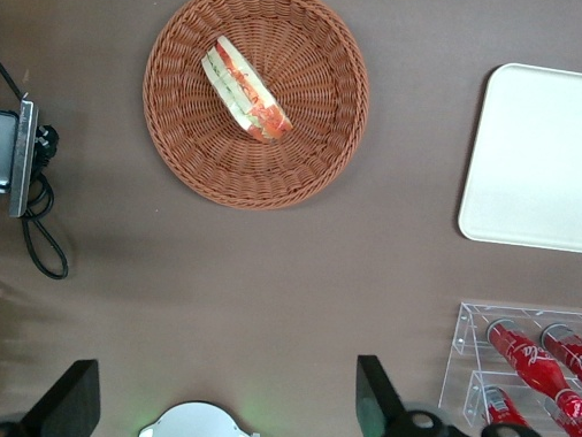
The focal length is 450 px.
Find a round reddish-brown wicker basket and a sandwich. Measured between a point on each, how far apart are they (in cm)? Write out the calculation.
Round reddish-brown wicker basket: at (313, 139), depth ~ 62.8 cm
Sandwich: at (246, 89), depth ~ 54.4 cm
Difference across the image ~ 10.0 cm
Depth difference = 62.8 - 54.4 = 8.4 cm
Distance = sqrt(difference across the image**2 + depth difference**2) = sqrt(10.0**2 + 8.4**2) = 13.1 cm
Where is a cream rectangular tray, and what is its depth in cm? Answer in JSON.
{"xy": [566, 161], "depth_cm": 66.1}
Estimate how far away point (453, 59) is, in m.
0.626
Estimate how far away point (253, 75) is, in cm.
55.0
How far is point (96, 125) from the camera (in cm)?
62.6
